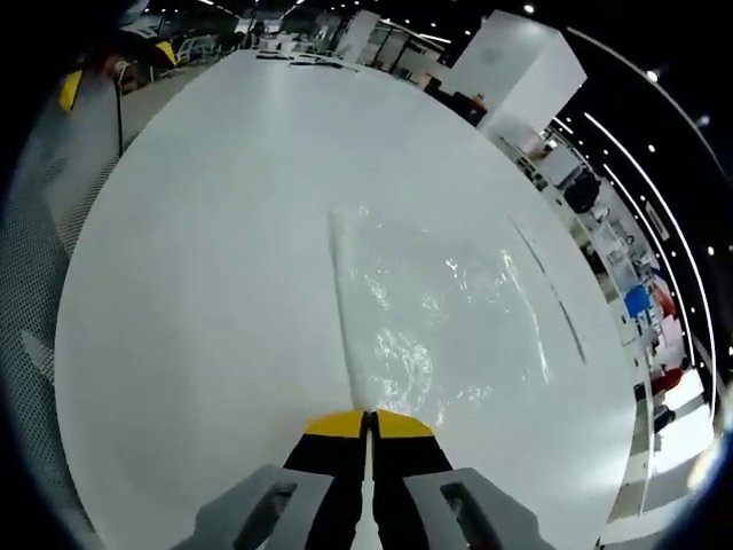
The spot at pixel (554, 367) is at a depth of 218 millimetres.
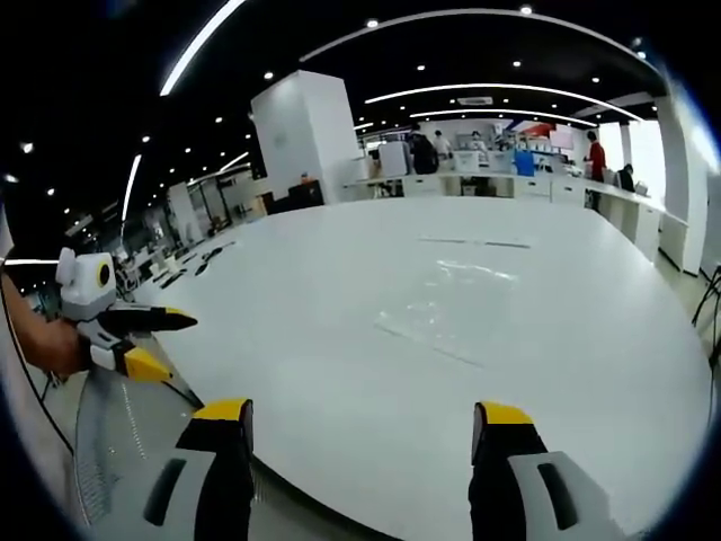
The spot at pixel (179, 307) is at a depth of 558 millimetres.
